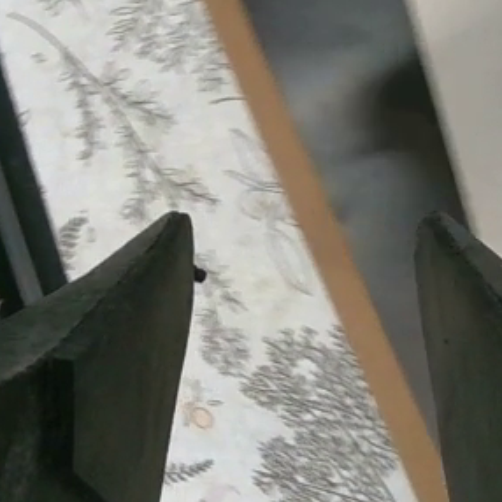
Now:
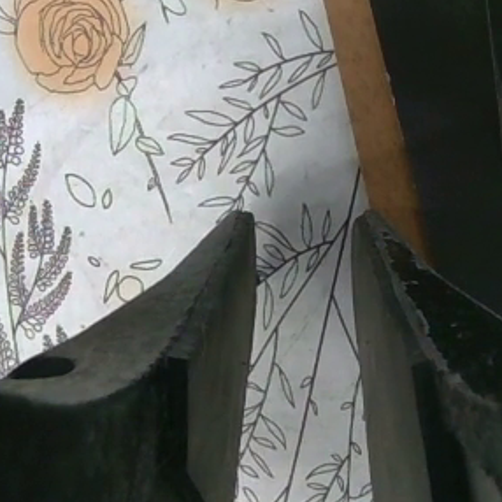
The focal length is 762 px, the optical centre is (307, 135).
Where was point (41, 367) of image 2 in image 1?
on the gripper
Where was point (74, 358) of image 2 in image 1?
on the gripper
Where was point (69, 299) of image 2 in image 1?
out of view
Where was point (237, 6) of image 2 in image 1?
out of view
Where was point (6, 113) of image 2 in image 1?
out of view
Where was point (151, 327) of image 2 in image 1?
on the gripper
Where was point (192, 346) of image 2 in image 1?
on the gripper
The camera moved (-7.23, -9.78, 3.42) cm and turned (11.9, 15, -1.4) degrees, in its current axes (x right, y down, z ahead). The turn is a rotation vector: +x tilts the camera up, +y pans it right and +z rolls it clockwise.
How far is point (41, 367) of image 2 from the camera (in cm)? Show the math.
Match in image 1: it moves with the camera, so can't triangulate
Depth ≈ 7.5 cm
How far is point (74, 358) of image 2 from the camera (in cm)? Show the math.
Match in image 1: it moves with the camera, so can't triangulate
Depth ≈ 7.8 cm
